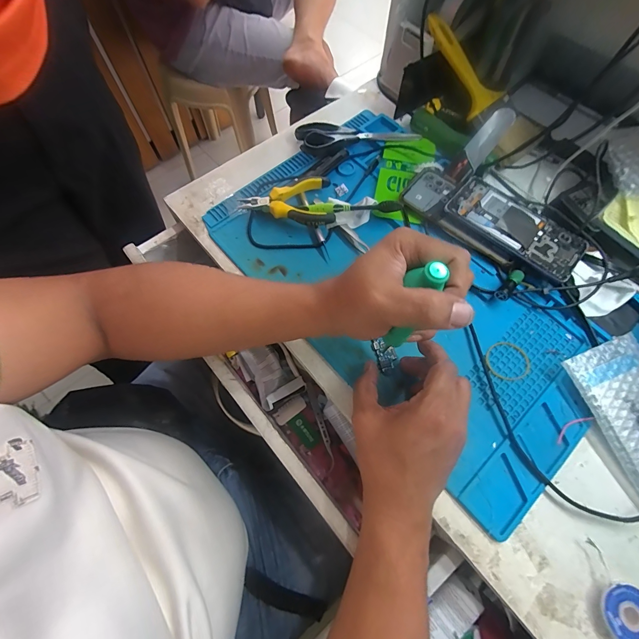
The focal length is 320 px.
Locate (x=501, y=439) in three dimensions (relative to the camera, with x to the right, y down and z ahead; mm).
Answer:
(179, 119, 320)

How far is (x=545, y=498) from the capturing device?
1.003 ft

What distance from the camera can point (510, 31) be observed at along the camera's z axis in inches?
15.53

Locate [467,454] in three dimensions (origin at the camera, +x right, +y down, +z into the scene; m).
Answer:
(0.145, 0.132, 0.317)

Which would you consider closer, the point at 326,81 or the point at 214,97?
the point at 326,81

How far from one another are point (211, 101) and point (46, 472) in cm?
114.9

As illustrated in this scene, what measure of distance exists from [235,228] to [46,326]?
229 millimetres

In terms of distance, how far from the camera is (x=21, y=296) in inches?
10.04

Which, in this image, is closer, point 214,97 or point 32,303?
point 32,303

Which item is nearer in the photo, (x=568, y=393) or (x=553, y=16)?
(x=568, y=393)

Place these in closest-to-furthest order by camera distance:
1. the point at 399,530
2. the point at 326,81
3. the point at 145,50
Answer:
the point at 399,530 < the point at 326,81 < the point at 145,50

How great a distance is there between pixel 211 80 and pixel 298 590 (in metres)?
1.21

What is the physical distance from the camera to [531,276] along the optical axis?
0.37 m

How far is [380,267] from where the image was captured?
0.749 feet

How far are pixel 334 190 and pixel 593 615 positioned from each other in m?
0.50

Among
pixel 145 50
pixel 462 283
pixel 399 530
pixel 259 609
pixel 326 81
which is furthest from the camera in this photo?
pixel 145 50

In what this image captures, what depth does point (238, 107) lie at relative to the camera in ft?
3.46

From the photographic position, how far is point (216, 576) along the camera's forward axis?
11.72 inches

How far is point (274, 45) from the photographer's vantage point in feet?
2.87

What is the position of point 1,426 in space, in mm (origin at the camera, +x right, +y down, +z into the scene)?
(-203, 68, 207)

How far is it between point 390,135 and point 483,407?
0.38 metres

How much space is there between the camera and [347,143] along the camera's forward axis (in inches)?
17.89
